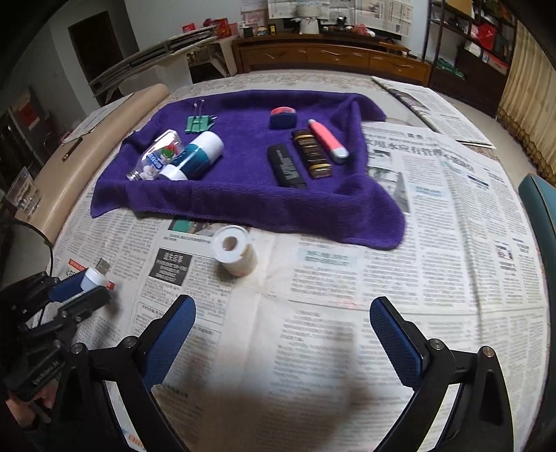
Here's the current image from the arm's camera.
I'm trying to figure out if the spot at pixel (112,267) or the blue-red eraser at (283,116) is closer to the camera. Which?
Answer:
spot at pixel (112,267)
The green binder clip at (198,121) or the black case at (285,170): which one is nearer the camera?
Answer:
black case
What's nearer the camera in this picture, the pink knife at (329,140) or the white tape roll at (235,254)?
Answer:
white tape roll
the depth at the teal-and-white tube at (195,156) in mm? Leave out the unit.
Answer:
199
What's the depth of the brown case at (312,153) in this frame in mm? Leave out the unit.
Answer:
210
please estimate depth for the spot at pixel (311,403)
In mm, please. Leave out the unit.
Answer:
113
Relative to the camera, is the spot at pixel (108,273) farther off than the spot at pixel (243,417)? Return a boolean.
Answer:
true
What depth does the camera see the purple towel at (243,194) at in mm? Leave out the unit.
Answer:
163
